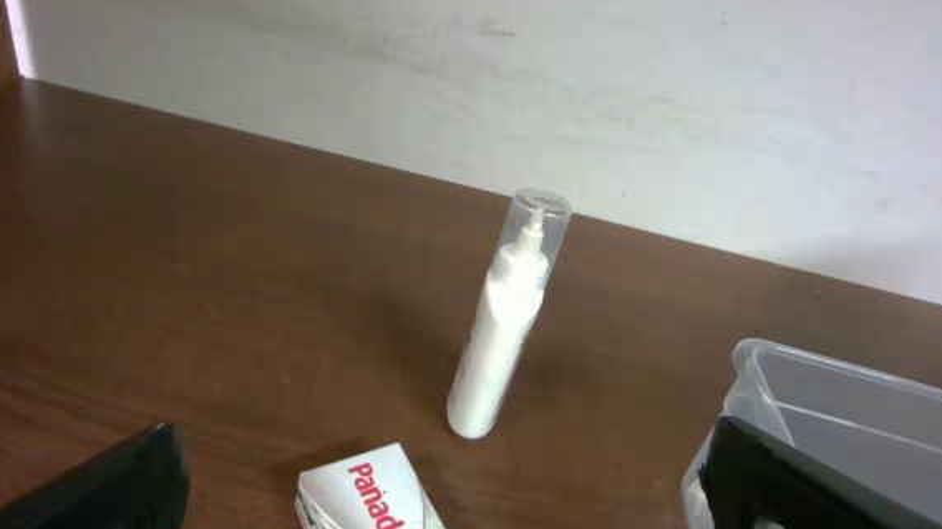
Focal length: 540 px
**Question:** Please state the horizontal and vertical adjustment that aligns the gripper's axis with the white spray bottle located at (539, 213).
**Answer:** 4.2cm to the right, then 2.1cm down

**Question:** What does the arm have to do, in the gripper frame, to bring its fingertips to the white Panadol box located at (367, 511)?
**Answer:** 3.5cm to the left, then 12.5cm down, then 8.6cm forward

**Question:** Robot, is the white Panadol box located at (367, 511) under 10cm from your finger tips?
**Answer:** nope

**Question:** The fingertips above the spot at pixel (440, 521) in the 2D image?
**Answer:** yep

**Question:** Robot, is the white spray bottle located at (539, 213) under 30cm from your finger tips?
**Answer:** yep

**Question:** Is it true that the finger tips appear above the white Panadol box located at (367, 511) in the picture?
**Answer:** yep

